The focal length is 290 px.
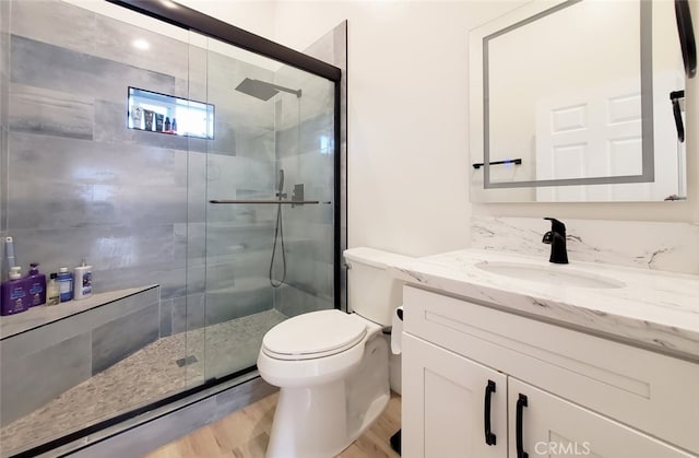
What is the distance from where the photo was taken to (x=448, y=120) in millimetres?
1277

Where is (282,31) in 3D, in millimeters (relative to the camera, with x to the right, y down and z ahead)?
(-557, -1641, 2406)

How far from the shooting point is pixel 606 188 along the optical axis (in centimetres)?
90

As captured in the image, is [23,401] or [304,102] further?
[304,102]

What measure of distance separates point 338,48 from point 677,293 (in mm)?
1954

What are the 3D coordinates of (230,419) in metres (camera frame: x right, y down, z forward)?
(-0.55, 0.89, 1.35)

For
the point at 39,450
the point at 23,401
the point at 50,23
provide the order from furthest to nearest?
the point at 50,23, the point at 23,401, the point at 39,450

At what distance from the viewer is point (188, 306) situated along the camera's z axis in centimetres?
203

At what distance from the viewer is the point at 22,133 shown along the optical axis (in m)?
1.50

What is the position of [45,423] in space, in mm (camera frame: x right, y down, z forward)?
(-1292, 826, 1231)

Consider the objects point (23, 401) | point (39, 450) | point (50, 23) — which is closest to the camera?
point (39, 450)

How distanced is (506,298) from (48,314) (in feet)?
6.72

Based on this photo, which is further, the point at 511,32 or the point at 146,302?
the point at 146,302

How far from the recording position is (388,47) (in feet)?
5.05

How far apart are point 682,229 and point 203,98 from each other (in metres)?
2.29

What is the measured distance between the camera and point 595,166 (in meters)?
0.92

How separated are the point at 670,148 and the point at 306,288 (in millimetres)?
1854

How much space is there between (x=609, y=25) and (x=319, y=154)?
1.46 metres

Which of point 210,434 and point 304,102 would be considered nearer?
point 210,434

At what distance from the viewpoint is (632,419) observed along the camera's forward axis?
1.63 feet

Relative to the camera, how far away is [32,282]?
4.91 feet

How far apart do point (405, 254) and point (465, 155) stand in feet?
1.78

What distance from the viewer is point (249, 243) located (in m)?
2.11
